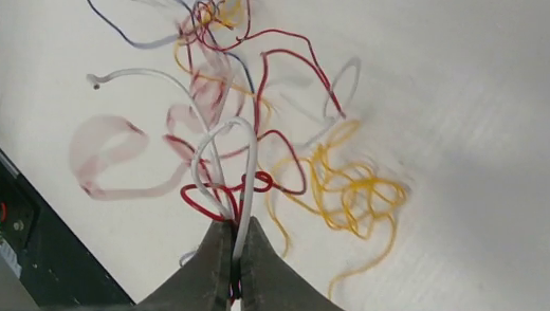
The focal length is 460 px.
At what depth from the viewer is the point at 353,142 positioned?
1.089ft

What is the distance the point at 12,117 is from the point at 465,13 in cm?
53.6

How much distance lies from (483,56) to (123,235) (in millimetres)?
365

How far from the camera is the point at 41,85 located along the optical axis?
0.528 metres

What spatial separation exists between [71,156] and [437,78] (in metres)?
0.397

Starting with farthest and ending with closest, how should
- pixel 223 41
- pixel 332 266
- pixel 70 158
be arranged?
pixel 70 158, pixel 223 41, pixel 332 266

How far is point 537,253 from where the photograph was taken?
0.276 m

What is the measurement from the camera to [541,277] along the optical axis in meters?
0.276

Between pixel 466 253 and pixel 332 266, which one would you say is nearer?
pixel 466 253

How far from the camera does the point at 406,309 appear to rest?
31.7 cm

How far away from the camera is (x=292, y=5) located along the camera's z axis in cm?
35.1

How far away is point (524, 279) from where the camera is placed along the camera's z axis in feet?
0.921

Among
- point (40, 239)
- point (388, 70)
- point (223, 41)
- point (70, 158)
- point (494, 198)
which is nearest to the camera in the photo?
point (494, 198)

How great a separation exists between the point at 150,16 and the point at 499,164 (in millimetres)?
322

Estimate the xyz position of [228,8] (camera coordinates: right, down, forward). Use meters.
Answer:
(-0.039, -0.122, 0.382)

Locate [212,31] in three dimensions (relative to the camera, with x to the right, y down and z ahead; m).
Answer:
(-0.055, -0.106, 0.392)

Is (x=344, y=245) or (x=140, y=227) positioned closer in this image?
(x=344, y=245)

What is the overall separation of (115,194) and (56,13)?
22.1 cm

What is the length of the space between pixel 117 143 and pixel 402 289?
0.307m

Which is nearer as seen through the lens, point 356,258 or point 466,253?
point 466,253

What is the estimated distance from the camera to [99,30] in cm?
46.8

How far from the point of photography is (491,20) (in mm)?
284

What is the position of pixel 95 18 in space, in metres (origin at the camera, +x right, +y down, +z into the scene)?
(-0.189, -0.144, 0.471)
